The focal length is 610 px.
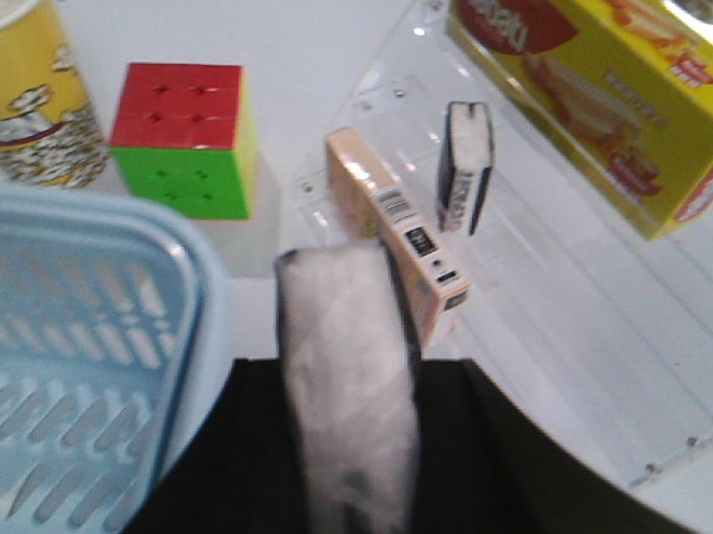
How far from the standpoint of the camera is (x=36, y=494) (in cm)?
38.2

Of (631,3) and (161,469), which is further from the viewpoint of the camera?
(631,3)

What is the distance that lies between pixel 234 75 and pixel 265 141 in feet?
0.306

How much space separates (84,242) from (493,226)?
0.322 metres

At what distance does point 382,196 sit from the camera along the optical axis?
417 mm

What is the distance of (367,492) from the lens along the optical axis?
89mm

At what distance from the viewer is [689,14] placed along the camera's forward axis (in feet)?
0.975

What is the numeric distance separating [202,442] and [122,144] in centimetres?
37.7

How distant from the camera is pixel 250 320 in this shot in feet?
1.508

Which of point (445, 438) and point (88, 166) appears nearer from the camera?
point (445, 438)

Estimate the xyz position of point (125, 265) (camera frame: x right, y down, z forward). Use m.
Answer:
(-0.115, -0.001, 0.305)

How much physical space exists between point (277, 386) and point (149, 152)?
0.364 m

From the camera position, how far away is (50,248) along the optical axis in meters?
0.301

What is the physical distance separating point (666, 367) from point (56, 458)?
16.67 inches

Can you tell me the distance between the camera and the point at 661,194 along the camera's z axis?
1.024 feet

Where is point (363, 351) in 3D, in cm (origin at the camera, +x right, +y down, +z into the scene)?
(0.1, 1.3, 9.8)

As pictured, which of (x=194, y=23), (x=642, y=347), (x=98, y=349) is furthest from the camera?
(x=194, y=23)

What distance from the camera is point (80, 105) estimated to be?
0.459m

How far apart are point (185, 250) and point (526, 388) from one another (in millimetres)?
276

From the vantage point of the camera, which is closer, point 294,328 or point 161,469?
point 294,328

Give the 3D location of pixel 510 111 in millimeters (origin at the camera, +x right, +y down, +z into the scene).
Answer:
(98, -99, 391)

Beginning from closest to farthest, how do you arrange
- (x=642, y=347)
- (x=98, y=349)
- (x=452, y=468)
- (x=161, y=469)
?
(x=452, y=468)
(x=161, y=469)
(x=98, y=349)
(x=642, y=347)

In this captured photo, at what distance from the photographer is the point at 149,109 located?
44.2cm
